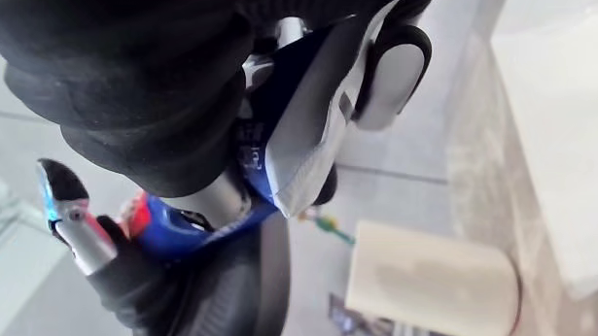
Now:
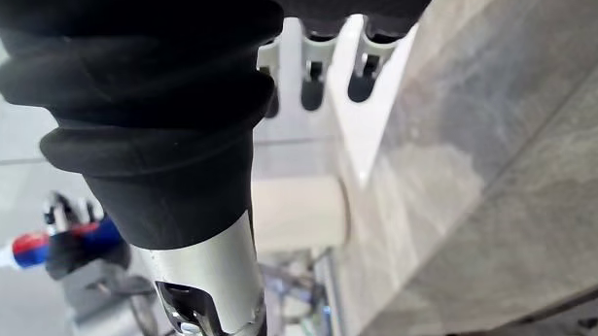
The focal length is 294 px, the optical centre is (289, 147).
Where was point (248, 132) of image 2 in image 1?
on the gripper
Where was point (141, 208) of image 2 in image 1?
on the gripper
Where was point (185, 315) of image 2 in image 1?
on the gripper
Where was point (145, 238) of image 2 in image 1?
on the gripper
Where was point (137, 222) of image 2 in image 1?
on the gripper
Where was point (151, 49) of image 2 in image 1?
on the gripper
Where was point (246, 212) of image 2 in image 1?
on the gripper
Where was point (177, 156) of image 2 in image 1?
on the gripper
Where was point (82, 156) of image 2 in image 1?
on the gripper
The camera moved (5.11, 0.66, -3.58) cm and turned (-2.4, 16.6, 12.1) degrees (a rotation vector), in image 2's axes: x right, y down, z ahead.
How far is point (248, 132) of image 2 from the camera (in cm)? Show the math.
Same point in image 1: it moves with the camera, so can't triangulate
Estimated depth ≈ 6.5 cm
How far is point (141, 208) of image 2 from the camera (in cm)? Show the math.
Same point in image 1: it moves with the camera, so can't triangulate
Estimated depth ≈ 6.3 cm
